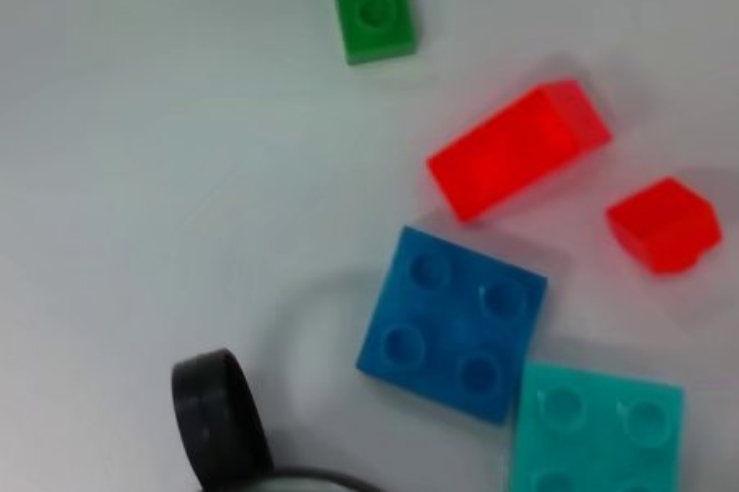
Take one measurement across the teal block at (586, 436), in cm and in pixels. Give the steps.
Real span ~ 3.1 cm
Endpoints: (517, 430), (678, 446)
Apparent span = sqrt((678 - 517)**2 + (446 - 430)**2) = 162 px
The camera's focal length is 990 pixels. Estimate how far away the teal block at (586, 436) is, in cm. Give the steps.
Depth = focal length * real span / apparent span = 990 * 3.1 / 162 = 18.9 cm
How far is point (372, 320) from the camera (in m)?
0.206
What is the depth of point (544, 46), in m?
0.226
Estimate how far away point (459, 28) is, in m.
0.229
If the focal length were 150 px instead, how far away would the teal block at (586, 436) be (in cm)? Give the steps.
Depth = focal length * real span / apparent span = 150 * 3.1 / 162 = 2.9 cm
